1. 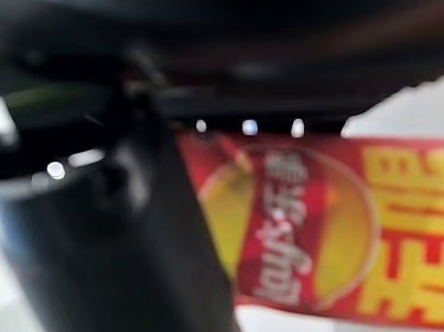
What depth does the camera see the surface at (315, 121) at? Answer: 9.5 cm
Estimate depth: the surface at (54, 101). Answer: 6.4 cm
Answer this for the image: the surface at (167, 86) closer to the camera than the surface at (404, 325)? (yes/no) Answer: yes
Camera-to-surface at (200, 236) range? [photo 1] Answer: 7.9 cm
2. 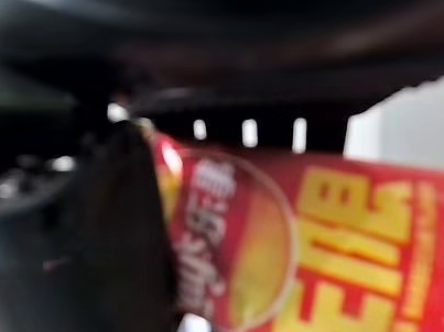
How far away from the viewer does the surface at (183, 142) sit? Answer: 9.9 cm
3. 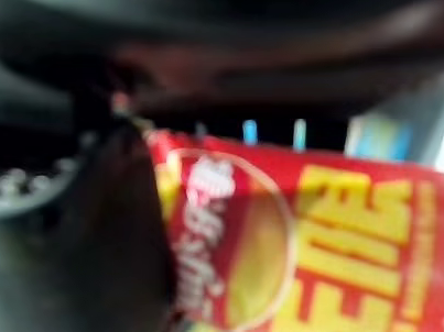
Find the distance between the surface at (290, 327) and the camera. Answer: 8.0 cm
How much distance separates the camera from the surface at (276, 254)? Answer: 8.1 cm
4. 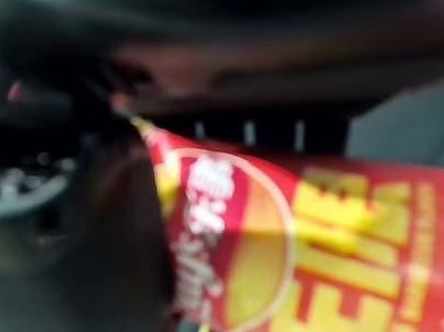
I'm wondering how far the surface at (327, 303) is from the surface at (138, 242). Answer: 4.8 cm
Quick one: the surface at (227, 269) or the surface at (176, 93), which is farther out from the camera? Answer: the surface at (227, 269)
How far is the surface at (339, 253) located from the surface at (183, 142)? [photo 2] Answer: 5.3 cm
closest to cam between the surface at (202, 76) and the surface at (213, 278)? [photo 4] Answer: the surface at (202, 76)
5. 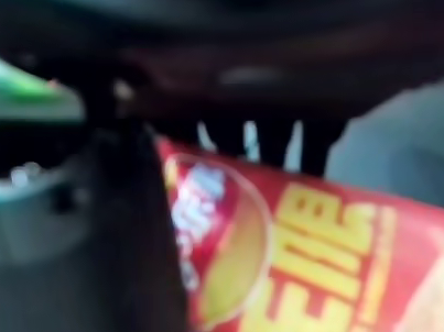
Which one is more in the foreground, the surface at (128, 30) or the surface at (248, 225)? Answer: the surface at (128, 30)
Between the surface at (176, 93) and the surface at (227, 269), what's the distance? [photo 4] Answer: 4.7 cm
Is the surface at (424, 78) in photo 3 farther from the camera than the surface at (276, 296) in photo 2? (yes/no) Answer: no
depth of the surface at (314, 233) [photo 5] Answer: 8.2 cm
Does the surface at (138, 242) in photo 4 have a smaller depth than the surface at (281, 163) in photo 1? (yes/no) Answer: yes
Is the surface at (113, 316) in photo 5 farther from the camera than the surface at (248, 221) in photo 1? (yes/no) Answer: no
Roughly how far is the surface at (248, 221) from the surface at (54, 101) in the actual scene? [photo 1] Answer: 5.5 cm
